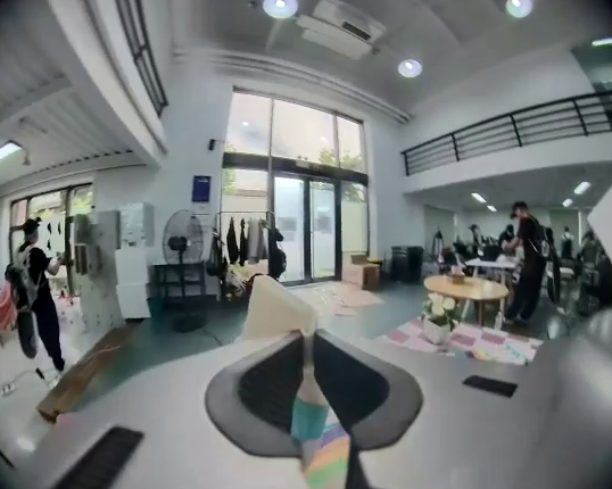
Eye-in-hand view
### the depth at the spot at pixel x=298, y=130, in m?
3.56 meters

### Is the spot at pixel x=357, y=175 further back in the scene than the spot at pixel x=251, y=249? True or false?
True

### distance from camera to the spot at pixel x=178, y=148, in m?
2.32 meters

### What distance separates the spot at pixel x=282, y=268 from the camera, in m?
3.05 meters

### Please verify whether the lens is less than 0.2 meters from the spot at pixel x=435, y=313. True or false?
False

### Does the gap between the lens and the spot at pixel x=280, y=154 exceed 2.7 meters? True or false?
True

